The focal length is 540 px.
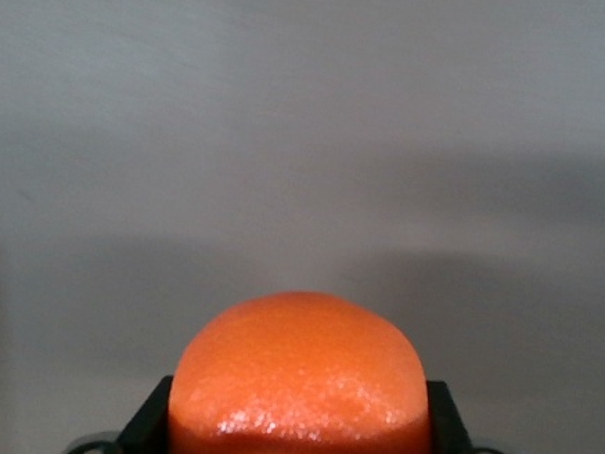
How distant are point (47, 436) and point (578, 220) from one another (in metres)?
0.30

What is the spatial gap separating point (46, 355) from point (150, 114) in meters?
0.14

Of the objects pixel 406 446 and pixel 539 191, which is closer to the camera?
pixel 406 446

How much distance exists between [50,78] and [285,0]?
0.12 meters

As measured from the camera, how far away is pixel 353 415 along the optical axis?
0.12m

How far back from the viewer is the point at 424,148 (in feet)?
0.84

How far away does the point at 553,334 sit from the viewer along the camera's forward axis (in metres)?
0.27

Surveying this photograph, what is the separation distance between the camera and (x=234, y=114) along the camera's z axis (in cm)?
25.8

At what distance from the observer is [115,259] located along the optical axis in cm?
27.7

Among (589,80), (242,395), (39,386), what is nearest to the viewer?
(242,395)

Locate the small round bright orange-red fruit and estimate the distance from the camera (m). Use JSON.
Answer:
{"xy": [295, 411], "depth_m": 0.124}

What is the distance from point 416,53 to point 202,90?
4.01 inches

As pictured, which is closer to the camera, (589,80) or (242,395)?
(242,395)

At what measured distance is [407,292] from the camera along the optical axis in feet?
0.89

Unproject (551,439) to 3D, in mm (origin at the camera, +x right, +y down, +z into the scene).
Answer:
(135, 115, 282)

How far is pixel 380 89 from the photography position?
25.0cm

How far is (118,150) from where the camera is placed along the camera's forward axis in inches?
10.43

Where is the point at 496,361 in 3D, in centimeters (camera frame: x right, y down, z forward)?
(10.1, 7.1, 27.5)
